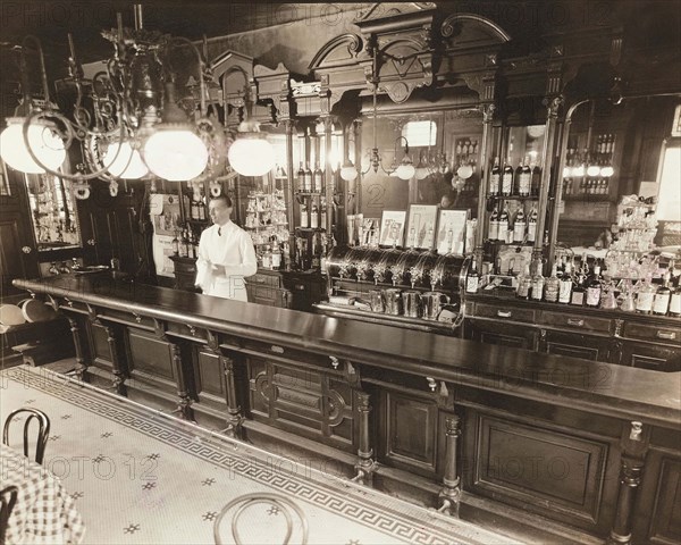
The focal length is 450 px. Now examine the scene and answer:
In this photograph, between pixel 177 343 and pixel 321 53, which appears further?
pixel 321 53

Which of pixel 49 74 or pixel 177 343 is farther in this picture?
pixel 49 74

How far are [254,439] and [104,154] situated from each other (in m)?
2.62

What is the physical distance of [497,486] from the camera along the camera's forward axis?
2.84m

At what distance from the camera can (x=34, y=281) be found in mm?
4910

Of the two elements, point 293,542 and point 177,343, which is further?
point 177,343

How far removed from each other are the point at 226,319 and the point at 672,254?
14.9 ft

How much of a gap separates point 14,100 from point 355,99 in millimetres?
4493

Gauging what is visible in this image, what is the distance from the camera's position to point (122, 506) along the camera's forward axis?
10.3 ft

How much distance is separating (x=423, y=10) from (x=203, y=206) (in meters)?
4.23

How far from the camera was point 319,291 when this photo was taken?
230 inches

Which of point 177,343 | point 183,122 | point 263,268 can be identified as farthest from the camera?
point 263,268

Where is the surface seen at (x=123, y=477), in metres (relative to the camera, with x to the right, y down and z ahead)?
(-1.66, 1.56, 3.47)

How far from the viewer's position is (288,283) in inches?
237

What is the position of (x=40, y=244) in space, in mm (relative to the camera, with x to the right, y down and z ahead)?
(-4571, -423, 6926)

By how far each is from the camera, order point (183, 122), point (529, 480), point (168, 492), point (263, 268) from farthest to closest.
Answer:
point (263, 268), point (168, 492), point (529, 480), point (183, 122)

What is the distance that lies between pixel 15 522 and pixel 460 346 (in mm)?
2521

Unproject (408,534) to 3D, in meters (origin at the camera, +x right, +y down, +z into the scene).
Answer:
(0.42, 1.64, 2.86)

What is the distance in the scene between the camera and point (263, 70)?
568 centimetres

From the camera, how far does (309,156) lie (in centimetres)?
627

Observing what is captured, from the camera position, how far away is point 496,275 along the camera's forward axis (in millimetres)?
4941

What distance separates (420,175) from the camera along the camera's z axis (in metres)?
5.12

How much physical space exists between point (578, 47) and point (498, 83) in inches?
27.8
